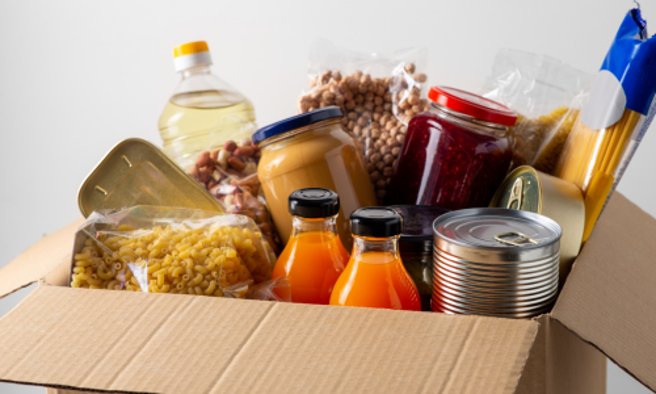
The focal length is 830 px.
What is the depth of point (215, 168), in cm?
73.2
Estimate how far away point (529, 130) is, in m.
0.74
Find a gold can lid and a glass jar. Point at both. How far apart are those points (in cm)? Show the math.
Gold can lid: pixel (141, 181), depth ≈ 68.7 cm
Glass jar: pixel (312, 166), depth ≈ 67.2 cm
Difference across the image ≈ 14.3 cm
Depth difference = 68.7 − 67.2 = 1.5 cm
Distance = √(difference across the image² + depth difference²) = √(14.3² + 1.5²) = 14.4 cm
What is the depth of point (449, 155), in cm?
69.2
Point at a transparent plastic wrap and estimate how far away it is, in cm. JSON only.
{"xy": [173, 254], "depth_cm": 60.1}
